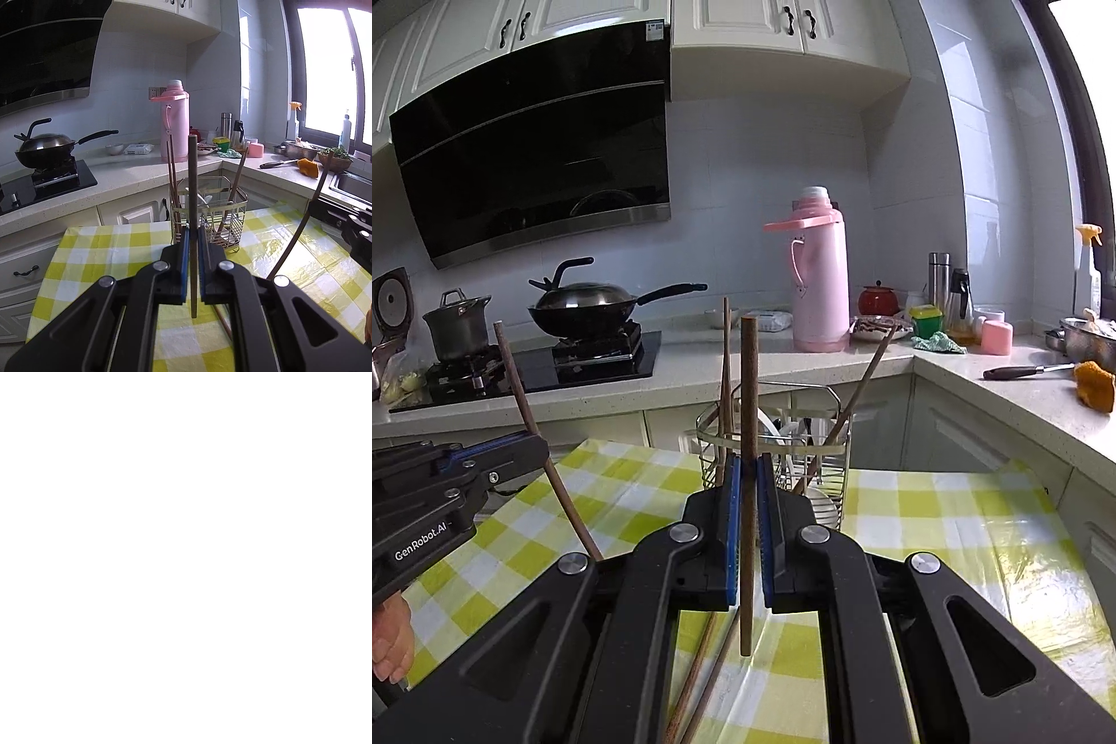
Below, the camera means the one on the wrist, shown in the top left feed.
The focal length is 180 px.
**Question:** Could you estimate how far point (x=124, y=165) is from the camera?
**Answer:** 75 cm

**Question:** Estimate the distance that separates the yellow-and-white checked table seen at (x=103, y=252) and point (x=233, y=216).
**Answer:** 33 cm

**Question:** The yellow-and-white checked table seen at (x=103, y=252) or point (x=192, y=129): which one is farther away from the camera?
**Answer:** point (x=192, y=129)

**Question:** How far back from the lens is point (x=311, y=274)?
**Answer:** 30 cm

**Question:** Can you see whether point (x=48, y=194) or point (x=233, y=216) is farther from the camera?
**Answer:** point (x=48, y=194)

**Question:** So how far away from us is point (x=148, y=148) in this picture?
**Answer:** 96 cm

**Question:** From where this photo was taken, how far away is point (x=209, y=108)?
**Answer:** 110 cm

